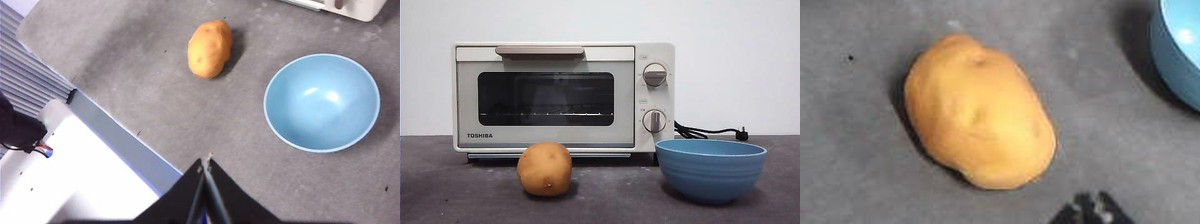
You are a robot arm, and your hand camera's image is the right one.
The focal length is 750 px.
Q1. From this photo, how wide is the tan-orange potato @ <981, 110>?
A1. 0.068 m

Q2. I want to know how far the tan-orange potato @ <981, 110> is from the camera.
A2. 0.395 m

